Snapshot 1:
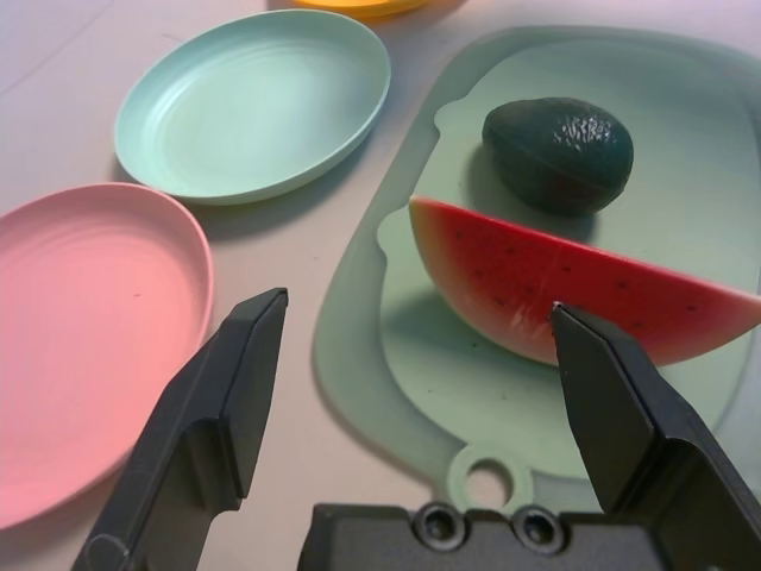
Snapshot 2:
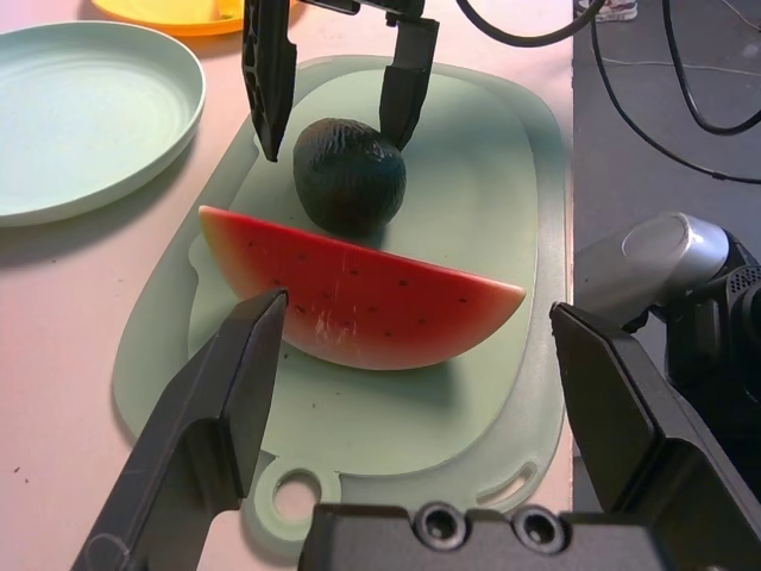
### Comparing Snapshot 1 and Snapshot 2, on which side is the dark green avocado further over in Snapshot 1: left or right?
right

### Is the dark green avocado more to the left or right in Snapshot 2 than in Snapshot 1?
left

